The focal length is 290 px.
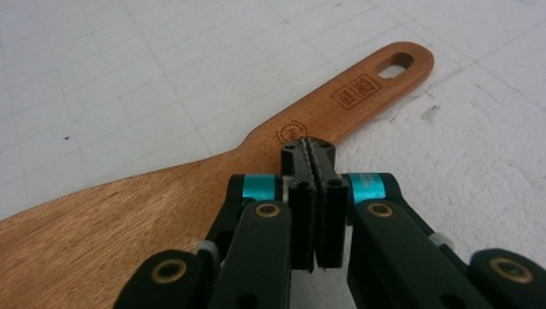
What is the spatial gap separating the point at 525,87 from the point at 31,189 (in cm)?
20.9

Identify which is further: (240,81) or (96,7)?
(96,7)

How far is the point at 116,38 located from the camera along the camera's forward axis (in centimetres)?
16.1

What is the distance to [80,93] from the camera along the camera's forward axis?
0.144 m

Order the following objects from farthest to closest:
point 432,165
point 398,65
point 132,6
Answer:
point 132,6 > point 398,65 > point 432,165

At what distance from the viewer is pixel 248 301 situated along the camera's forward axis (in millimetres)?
44

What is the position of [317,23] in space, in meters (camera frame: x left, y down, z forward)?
(-0.023, -0.069, 0.153)

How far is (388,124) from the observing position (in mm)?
119

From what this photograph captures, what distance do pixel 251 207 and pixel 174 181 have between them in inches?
2.02

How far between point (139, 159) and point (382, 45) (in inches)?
4.88

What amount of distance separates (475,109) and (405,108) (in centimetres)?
2.8

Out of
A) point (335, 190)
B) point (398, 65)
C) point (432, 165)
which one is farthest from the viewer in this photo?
point (398, 65)

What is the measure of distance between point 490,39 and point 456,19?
2.0 cm

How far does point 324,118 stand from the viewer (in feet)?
0.385

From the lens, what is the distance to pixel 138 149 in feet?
0.402

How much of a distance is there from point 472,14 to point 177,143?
0.160 metres

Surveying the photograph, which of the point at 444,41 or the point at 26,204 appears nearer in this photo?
the point at 26,204

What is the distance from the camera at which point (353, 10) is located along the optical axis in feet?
0.513

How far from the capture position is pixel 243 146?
104mm

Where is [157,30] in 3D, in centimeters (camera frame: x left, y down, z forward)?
(6.4, -6.9, 16.1)

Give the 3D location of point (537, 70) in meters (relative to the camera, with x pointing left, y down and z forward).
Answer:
(-0.116, -0.037, 0.126)

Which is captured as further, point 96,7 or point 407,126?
point 96,7

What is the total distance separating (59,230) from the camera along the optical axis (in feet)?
0.336
